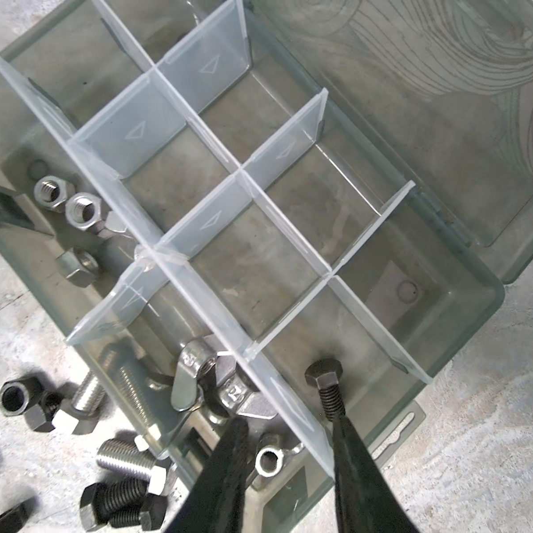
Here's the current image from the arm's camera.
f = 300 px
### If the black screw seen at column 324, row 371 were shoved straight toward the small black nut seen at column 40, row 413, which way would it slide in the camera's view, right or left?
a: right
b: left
b

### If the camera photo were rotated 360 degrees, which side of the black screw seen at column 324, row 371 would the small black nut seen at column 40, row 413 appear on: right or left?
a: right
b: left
b

